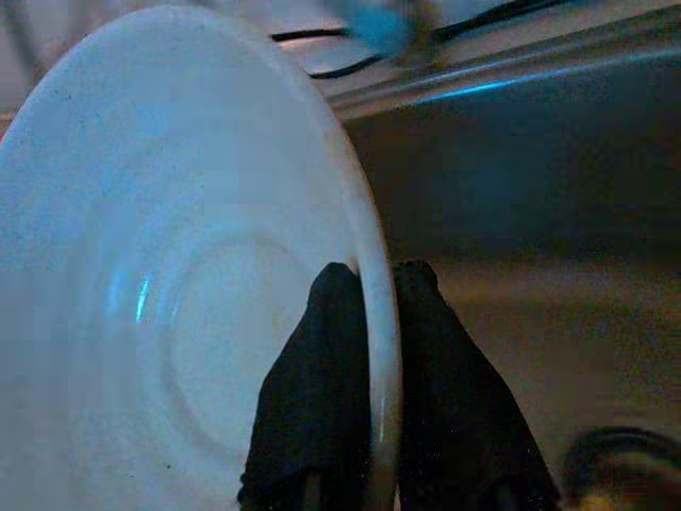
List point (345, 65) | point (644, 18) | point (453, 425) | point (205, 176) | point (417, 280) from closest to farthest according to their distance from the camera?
point (453, 425) < point (417, 280) < point (205, 176) < point (644, 18) < point (345, 65)

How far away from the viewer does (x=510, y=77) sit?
268 mm

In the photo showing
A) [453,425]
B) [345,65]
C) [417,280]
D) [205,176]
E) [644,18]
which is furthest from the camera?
[345,65]

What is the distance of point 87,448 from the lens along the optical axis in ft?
0.505

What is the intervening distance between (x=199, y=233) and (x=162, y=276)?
0.078 ft

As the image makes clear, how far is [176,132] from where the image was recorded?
13.6 cm

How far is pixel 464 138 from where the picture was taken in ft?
0.965

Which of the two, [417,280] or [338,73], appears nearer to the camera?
[417,280]

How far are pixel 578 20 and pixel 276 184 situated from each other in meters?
0.278

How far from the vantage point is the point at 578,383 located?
0.974 feet

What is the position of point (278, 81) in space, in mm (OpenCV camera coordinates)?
(-13, -34, 85)

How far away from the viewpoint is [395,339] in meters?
0.067

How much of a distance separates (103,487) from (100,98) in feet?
0.430

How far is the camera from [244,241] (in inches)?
5.31

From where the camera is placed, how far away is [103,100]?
0.134 m

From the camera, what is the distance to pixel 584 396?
11.47 inches

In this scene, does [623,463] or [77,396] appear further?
[623,463]

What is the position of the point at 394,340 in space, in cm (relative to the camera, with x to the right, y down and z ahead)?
(0.8, 1.4, 6.7)

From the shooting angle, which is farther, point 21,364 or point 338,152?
point 21,364

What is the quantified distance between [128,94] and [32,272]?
78 millimetres

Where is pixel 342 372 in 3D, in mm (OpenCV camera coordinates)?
(0, 18, 63)

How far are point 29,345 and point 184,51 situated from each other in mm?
127
